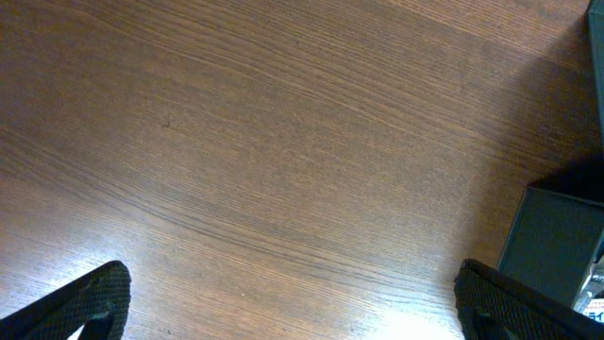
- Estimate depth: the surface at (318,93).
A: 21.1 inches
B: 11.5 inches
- B
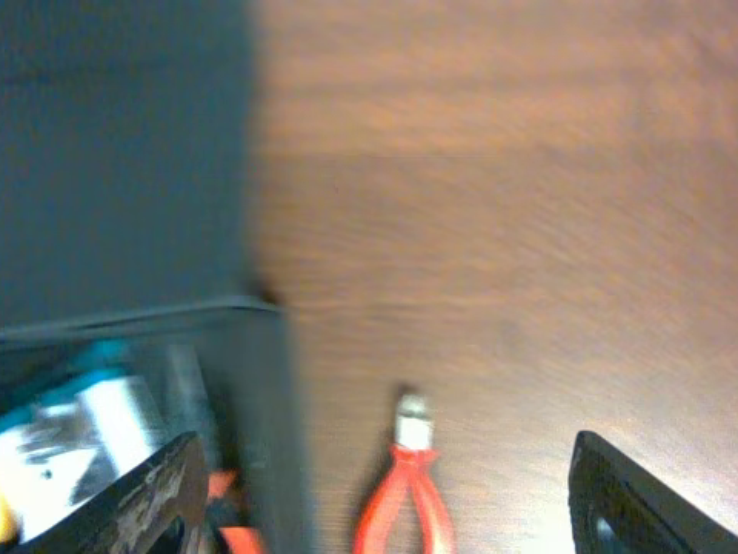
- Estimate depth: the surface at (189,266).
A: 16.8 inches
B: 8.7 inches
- B
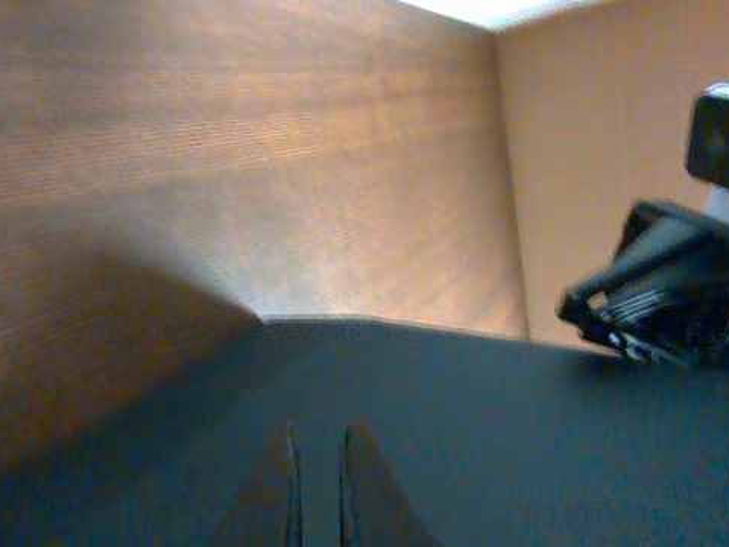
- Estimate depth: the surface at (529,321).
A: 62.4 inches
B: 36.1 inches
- B
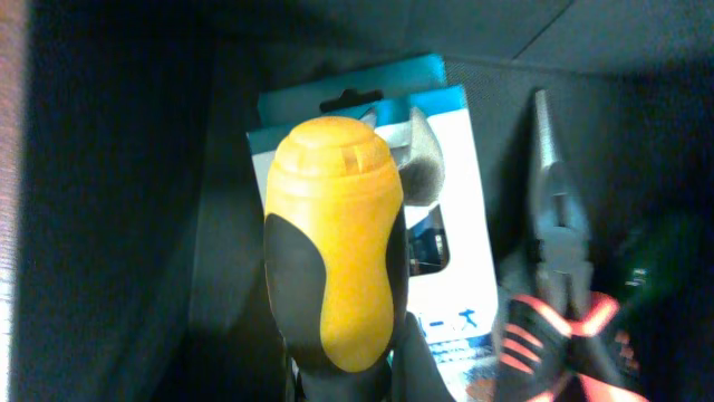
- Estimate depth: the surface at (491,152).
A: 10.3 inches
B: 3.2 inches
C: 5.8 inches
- C
